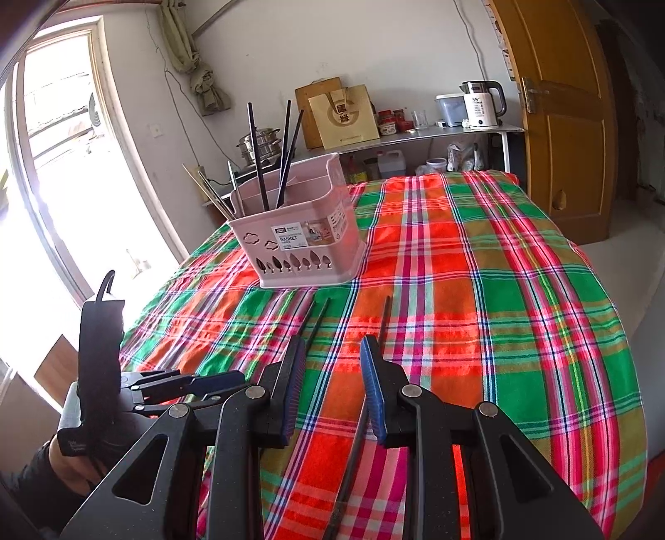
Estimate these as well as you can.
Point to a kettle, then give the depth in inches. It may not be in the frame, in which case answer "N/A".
(483, 103), 30 inches

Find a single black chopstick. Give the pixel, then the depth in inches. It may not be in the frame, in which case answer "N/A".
(385, 315), 10 inches

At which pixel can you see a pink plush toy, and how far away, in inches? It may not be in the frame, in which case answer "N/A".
N/A

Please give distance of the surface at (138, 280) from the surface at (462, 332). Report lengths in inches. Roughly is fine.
161

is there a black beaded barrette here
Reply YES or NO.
NO

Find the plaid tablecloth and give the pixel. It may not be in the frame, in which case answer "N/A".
(519, 290)

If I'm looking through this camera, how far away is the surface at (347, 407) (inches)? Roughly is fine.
7

